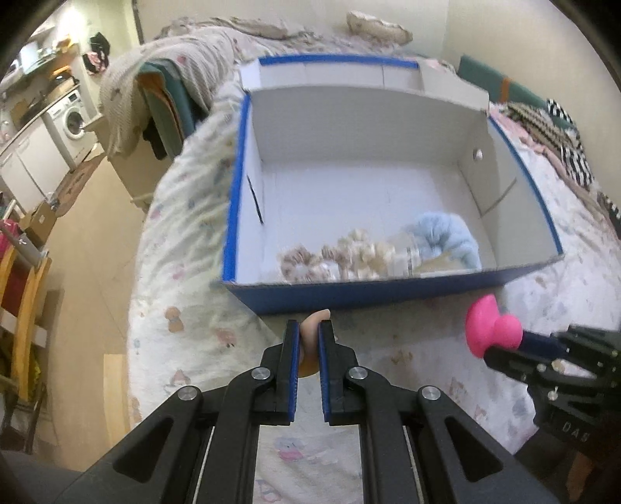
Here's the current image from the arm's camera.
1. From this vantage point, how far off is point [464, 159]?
31.2 cm
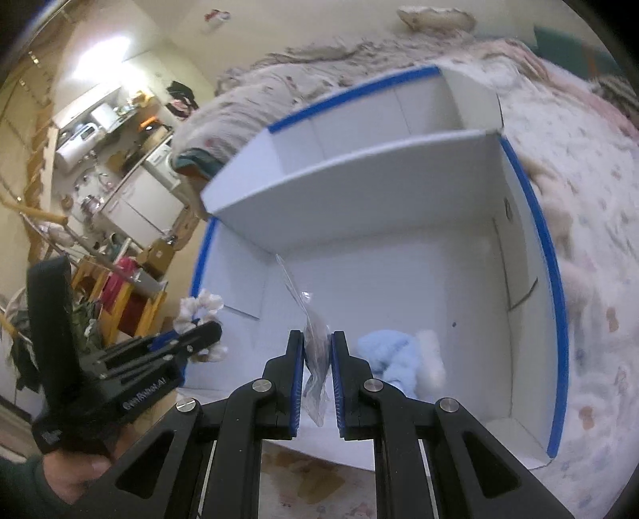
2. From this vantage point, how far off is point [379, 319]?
26.0 cm
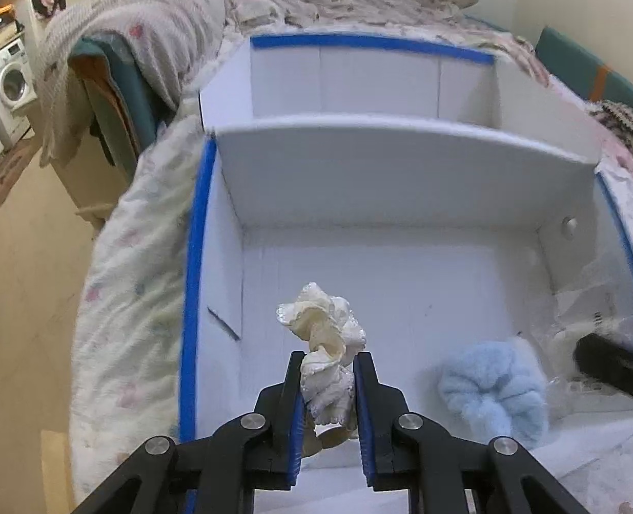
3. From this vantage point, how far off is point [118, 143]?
41.6 cm
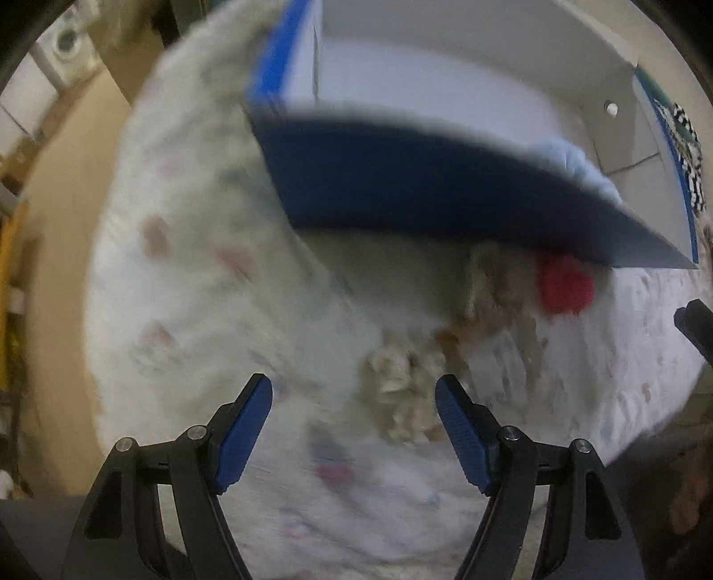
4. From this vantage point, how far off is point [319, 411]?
14.1 cm
